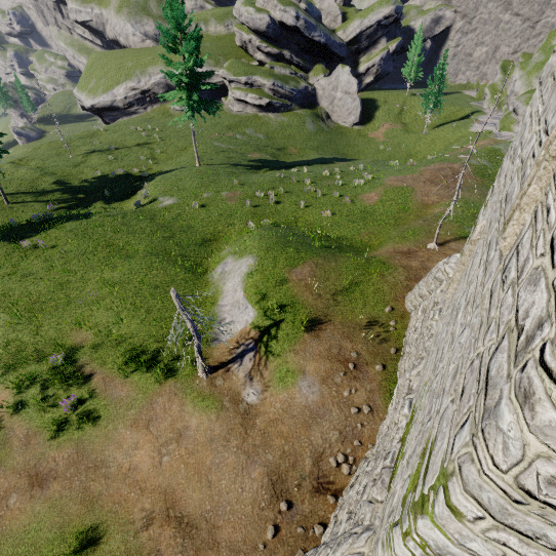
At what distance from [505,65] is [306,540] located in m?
74.2

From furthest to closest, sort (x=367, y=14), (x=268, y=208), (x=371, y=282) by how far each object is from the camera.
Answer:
(x=367, y=14) > (x=268, y=208) > (x=371, y=282)

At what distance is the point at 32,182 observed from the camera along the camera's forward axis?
34353mm

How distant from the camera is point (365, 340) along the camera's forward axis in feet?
43.9

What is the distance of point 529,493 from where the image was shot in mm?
2503

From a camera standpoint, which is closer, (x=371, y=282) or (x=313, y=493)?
(x=313, y=493)

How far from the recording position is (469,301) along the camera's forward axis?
6092mm

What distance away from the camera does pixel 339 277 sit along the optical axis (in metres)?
16.1

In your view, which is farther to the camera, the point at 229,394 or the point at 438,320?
the point at 229,394

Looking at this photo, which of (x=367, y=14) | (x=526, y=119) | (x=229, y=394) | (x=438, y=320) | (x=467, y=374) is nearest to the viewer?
(x=467, y=374)

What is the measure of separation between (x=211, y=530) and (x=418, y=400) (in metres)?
7.53

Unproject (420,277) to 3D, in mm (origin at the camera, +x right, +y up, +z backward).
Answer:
(6987, 11, -15956)

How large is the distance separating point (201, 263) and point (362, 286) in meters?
10.2

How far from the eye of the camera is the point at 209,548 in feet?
31.6

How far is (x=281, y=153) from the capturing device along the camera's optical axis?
147 ft

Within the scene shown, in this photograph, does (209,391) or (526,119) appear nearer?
(526,119)

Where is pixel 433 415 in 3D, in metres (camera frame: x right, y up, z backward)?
(2.58, -2.29, -5.33)

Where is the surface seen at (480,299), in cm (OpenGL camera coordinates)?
(323, -34, -514)

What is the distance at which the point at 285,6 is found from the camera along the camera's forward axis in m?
50.7

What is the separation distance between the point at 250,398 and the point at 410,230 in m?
14.4

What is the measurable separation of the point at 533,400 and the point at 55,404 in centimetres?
1671

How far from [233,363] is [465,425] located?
1118 cm

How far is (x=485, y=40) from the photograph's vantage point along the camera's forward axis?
60303 millimetres
